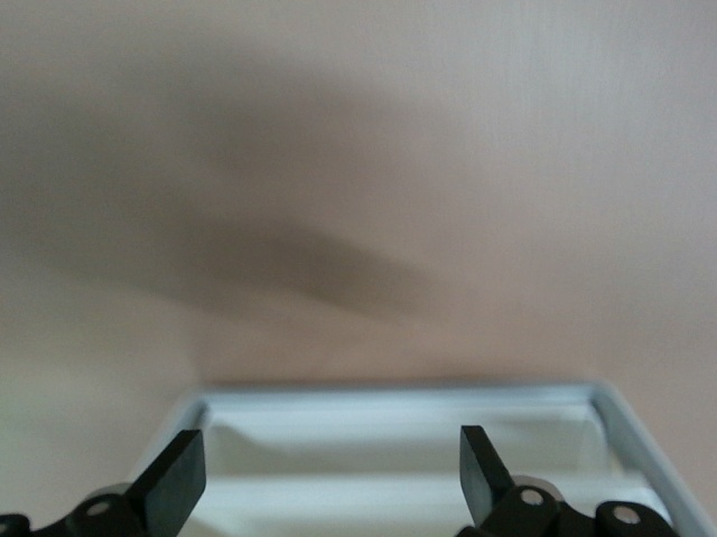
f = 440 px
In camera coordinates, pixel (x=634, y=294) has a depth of 9.9 in.
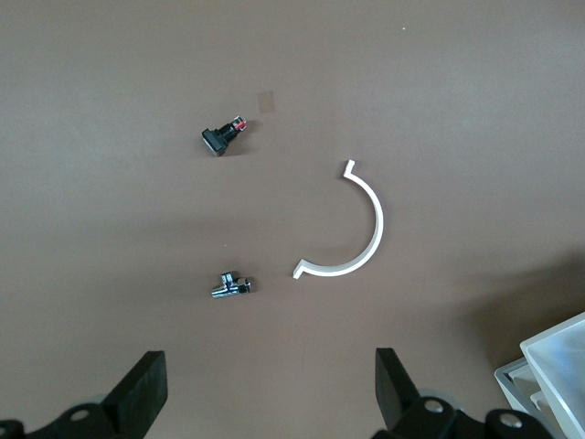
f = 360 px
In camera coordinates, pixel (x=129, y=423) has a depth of 4.7 in.
